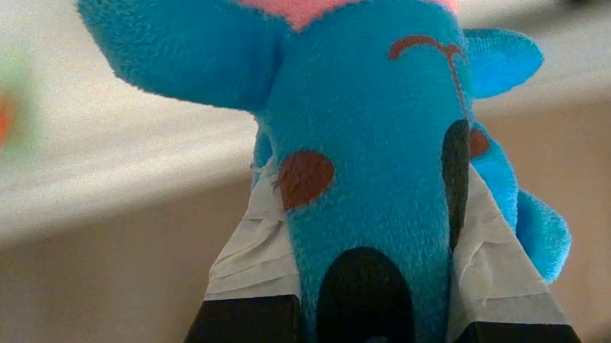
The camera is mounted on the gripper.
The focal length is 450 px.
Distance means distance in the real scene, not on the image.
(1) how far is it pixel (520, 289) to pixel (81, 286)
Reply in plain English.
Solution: Measured in 3D, the distance from pixel (520, 289) to pixel (81, 286) is 72.0 centimetres.
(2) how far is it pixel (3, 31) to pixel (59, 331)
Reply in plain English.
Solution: Measured in 3D, the distance from pixel (3, 31) to pixel (59, 331) is 41.8 centimetres.
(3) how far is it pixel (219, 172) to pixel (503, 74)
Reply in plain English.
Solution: Measured in 3D, the distance from pixel (219, 172) to pixel (503, 74) is 60.9 centimetres.
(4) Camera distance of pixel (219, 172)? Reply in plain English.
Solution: Measured from the camera, pixel (219, 172) is 72.1 centimetres away.
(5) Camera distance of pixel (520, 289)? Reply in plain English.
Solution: The z-distance from the camera to pixel (520, 289) is 8.0 centimetres.
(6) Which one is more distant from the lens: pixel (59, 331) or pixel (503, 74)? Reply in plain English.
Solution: Given pixel (59, 331) and pixel (503, 74), the farther one from the lens is pixel (59, 331).
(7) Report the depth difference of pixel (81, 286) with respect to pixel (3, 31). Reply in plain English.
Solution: The extra depth of pixel (81, 286) over pixel (3, 31) is 14.6 centimetres.
